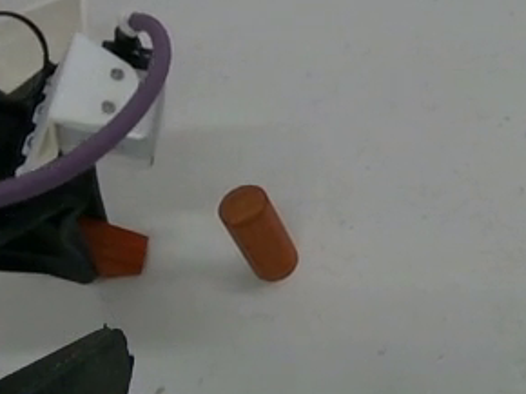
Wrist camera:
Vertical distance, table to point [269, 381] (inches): 0.0
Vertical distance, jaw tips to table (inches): 8.6
